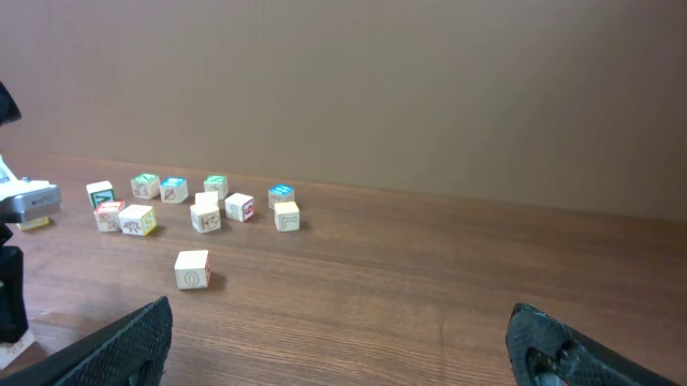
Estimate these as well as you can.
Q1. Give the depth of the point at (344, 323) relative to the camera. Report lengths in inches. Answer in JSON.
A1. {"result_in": 13.4}

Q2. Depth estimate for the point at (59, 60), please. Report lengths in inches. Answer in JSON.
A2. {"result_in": 24.6}

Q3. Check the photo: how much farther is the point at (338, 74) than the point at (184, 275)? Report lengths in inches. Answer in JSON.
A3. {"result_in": 8.1}

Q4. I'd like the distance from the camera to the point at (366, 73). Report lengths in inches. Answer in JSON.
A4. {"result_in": 22.0}

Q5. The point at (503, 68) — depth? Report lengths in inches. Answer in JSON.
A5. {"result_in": 20.7}

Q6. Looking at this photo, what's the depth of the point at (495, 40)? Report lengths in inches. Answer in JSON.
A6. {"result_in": 20.2}

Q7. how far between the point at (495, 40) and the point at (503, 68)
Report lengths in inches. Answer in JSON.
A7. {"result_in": 1.7}

